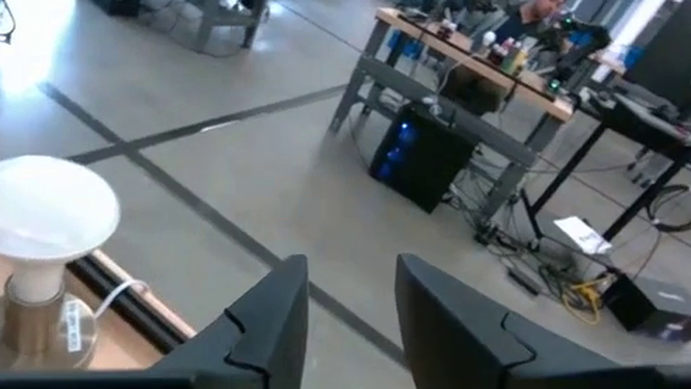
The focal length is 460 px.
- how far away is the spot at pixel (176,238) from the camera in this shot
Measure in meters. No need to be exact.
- 1.7 meters from the camera.
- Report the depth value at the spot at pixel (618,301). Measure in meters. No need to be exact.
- About 2.7 meters from the camera.
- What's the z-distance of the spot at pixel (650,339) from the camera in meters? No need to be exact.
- The depth is 2.6 meters.
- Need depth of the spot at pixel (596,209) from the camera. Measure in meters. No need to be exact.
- Roughly 3.7 meters.
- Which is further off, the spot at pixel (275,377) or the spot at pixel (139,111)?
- The more distant is the spot at pixel (139,111).
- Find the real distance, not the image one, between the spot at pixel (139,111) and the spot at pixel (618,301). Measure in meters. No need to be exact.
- Just about 2.9 meters.
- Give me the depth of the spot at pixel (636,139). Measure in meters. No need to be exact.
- I'd estimate 2.7 meters.
